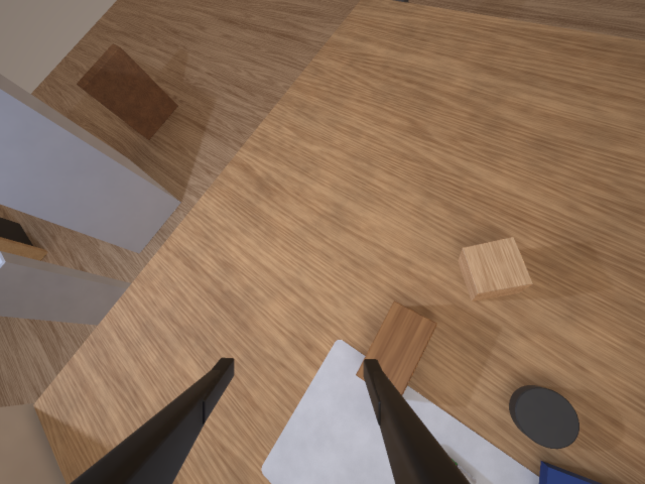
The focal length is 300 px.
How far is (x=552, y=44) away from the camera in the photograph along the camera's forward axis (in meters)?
0.487

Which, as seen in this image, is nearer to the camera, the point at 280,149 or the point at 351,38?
the point at 280,149

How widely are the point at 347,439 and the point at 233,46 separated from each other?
8.499 ft

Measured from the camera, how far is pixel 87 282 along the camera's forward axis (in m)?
1.029

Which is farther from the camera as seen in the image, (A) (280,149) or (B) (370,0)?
(B) (370,0)

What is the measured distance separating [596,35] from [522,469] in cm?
62.4

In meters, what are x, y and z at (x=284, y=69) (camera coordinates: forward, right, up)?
(1.952, -0.246, 1.127)

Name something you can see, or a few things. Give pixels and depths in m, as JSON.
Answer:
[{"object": "cube", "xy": [494, 269], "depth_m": 0.348}, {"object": "block", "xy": [400, 344], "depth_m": 0.360}, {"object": "cylinder", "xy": [544, 416], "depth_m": 0.312}]

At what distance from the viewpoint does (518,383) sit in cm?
35.2

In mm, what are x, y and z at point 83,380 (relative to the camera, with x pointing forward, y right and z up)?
(550, -440, -255)

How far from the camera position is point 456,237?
1.413 ft

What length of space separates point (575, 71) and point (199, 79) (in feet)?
7.794

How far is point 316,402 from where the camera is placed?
41.1 centimetres

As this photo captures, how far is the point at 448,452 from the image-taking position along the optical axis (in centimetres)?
34.8

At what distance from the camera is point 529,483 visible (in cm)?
31.8

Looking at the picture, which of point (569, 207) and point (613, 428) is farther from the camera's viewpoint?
point (569, 207)

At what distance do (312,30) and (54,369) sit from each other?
8.492ft

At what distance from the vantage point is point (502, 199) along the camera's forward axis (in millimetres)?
429
